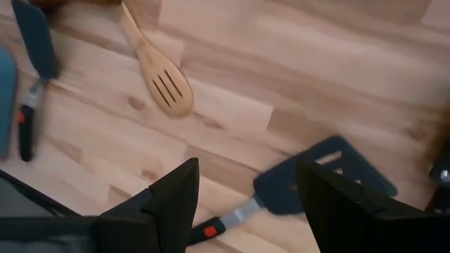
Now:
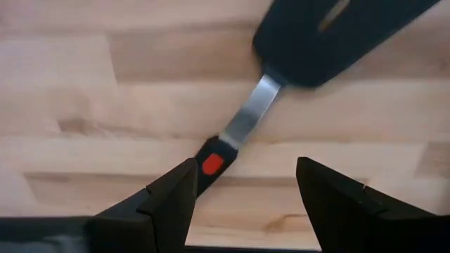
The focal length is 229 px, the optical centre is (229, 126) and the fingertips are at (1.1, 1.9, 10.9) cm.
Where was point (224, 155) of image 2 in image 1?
[218, 229]
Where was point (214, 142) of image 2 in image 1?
[216, 219]
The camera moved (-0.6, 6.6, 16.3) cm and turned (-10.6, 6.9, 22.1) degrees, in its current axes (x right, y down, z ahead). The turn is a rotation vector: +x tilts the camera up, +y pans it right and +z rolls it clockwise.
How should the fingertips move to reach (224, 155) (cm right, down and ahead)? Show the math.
In image 1: (218, 229)
Lens distortion: small
Without the rotation = (218, 229) rotated by (10.6, -6.9, -22.1) degrees = (222, 185)
Shift in y = 185 − 155 = 30 px
Pixels from centre = 185 − 126 = 59 px
Depth = (focal length × move down − pixels from centre × move ahead) / shift = (229 × 6.6 − 59 × 16.3) / 30 = (1511.4 − 961.7) / 30 = 549.7 / 30 = 18.3 cm
Right of the camera = (x − centre x) × depth / focal length = (224 − 229) × 18.3 / 229 = -0.4 cm
Down from the camera = (y − centre y) × depth / focal length = (155 − 126) × 18.3 / 229 = 2.3 cm
Offset = (right, down, depth) − fingertips = (-0.4, 2.3, 18.3) − (1.1, 1.9, 10.9) = (-1.5, 0.4, 7.4) cm
Between the fingers? no
